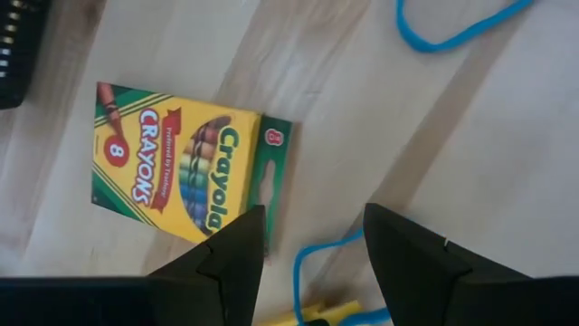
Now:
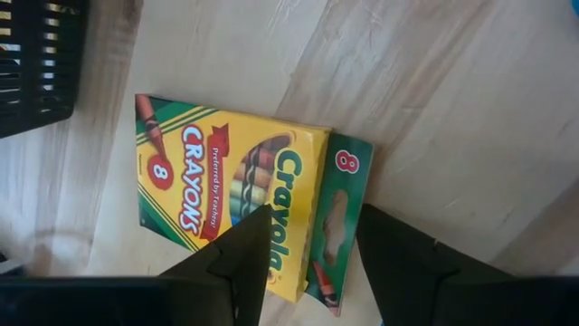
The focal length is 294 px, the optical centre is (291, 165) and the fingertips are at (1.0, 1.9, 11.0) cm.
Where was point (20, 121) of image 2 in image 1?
out of view
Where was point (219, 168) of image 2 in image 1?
[171, 145]
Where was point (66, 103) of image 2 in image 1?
[17, 92]
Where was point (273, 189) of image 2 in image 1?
[216, 160]
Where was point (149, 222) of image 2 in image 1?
[102, 199]
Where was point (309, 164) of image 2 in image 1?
[245, 138]
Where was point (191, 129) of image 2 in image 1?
[148, 112]
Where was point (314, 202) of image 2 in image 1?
[248, 170]
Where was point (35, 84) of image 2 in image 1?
out of view
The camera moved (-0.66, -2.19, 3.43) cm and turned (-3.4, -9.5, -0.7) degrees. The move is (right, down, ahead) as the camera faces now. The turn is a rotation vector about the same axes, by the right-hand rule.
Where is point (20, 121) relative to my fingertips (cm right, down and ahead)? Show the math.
Same point in image 1: out of view, so can't triangulate
Estimated depth ≈ 15.3 cm
Right of the camera ≈ -14.3 cm
Down from the camera ≈ -2.3 cm
Offset = (right, down, depth) − fingertips = (-14.3, -2.3, 15.3) − (1.0, 1.9, 11.0) = (-15.3, -4.2, 4.3) cm
If I closed now, would that point be between the fingertips? no
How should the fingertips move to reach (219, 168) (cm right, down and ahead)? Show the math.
Same point in image 1: (171, 145)
Lens distortion: small
Without the rotation = (171, 145) rotated by (3.4, 9.5, 0.7) degrees = (225, 128)
Disparity in y = 128 − 168 = -40 px
Pixels from centre = 128 − 165 = -37 px
Depth = (focal length × move down − pixels from centre × move ahead) / disparity = (294 × (-2.19) − (-37) × 3.43) / (-40) = (-643.86 − (-126.91)) / (-40) = -516.95 / (-40) = 12.9 cm
Right of the camera = (x − centre x) × depth / focal length = (219 − 291) × 12.9 / 294 = -3.2 cm
Down from the camera = (y − centre y) × depth / focal length = (168 − 165) × 12.9 / 294 = 0.1 cm
Offset = (right, down, depth) − fingertips = (-3.2, 0.1, 12.9) − (1.0, 1.9, 11.0) = (-4.2, -1.8, 1.9) cm
If I closed now, would that point be between the fingertips? no
